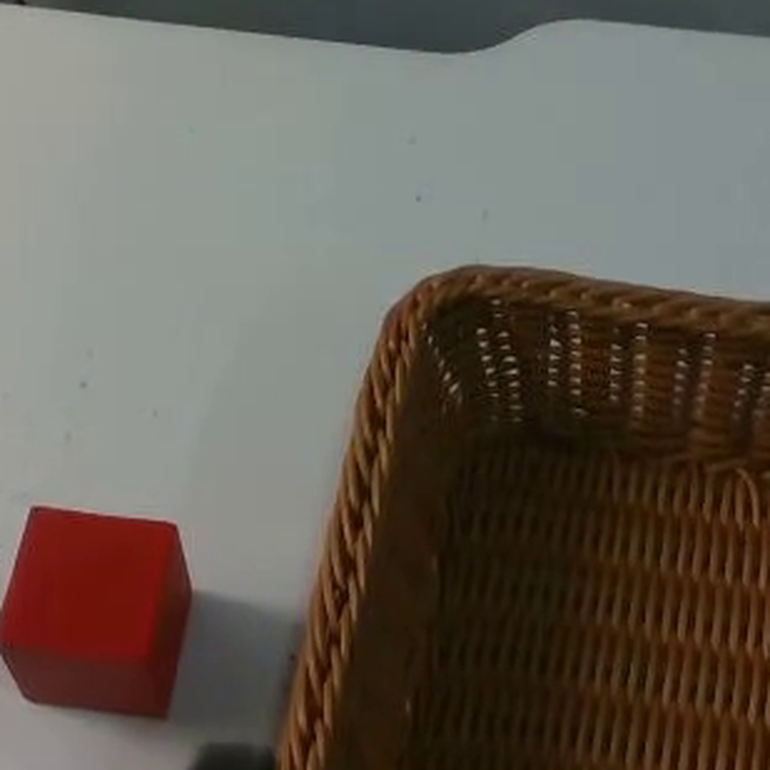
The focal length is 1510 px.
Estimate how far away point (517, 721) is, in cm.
49.9
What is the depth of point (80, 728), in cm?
51.0
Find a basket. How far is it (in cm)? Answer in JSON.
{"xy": [342, 629], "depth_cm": 45.7}
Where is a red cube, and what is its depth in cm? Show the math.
Pixel: (93, 609)
Opposite edges: (80, 709), (107, 517)
Size in the image = √((107 - 80)² + (709 - 517)²) = 194 px
Physical size ≈ 6.6 cm
Depth = focal length × physical size / size in the image = 1510 × 6.6 / 194 = 51.4 cm
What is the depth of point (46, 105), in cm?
66.1
